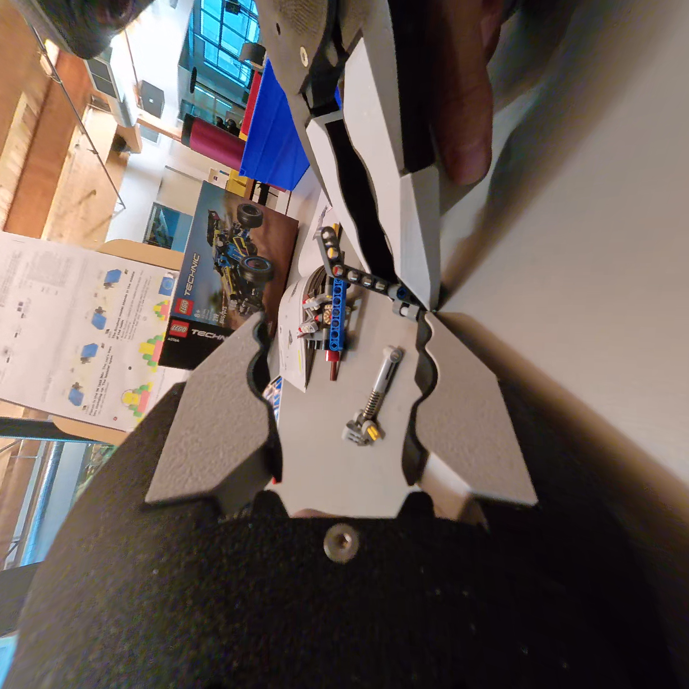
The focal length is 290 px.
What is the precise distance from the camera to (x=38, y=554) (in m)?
4.893

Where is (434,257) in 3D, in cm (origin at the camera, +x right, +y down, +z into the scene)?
(3.9, -3.8, 12.5)

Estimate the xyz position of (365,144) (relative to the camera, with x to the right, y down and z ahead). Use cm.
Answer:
(0.8, -7.7, 11.2)

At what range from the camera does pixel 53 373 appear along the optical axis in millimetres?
489

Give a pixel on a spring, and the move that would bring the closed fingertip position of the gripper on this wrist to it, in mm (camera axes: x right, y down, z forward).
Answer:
[373,395], offset (17, 44, 15)

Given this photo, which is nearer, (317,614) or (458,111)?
(317,614)

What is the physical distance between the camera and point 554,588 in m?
0.046

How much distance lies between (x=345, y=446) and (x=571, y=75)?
0.690ft

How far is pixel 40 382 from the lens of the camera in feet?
1.603

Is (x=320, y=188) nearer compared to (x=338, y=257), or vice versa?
(x=338, y=257)

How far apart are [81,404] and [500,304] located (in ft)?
2.077

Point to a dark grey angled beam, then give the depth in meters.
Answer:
(354, 277), 0.137 meters

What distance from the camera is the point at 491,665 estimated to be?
38 mm

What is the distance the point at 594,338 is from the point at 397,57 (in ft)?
0.326

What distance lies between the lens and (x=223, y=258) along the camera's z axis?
0.407m

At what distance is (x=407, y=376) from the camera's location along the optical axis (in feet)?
0.511

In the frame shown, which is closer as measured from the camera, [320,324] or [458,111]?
[458,111]

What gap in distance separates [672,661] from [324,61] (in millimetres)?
201

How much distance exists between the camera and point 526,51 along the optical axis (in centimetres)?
13.1

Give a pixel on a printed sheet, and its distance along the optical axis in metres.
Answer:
(74,328), 0.494 metres
